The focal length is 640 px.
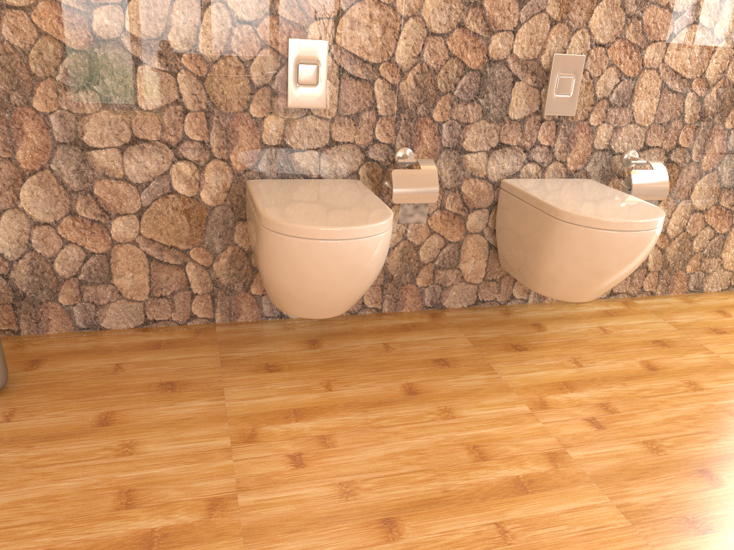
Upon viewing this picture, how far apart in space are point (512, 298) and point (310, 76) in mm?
1131

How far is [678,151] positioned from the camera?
7.84ft

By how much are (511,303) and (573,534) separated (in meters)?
1.18

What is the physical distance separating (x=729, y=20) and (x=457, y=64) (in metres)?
1.03

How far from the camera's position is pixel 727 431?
69.6 inches

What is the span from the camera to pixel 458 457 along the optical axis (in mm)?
1582

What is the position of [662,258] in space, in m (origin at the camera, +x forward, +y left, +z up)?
(2.56, -1.19, 0.07)

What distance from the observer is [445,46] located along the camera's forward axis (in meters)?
2.00

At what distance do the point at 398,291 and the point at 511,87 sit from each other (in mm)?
795

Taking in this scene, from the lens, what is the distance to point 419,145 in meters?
2.10

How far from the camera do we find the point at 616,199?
2.05 m

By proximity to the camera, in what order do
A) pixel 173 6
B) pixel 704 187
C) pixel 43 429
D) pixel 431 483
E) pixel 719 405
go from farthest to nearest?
pixel 704 187 → pixel 719 405 → pixel 173 6 → pixel 43 429 → pixel 431 483

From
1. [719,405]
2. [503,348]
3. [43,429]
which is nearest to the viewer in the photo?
[43,429]

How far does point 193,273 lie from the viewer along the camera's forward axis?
206cm

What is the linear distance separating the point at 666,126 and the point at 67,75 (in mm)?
2011

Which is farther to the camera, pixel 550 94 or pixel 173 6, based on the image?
pixel 550 94

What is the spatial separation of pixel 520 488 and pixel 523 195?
976mm

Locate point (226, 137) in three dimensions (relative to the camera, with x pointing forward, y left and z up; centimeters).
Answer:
(193, 43, 42)

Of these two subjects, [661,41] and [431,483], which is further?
[661,41]

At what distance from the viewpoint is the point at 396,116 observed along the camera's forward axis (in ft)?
6.71

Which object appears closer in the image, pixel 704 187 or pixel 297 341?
pixel 297 341

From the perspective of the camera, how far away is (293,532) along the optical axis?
132 centimetres

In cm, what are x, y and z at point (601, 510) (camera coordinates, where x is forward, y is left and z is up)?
(144, -53, -53)
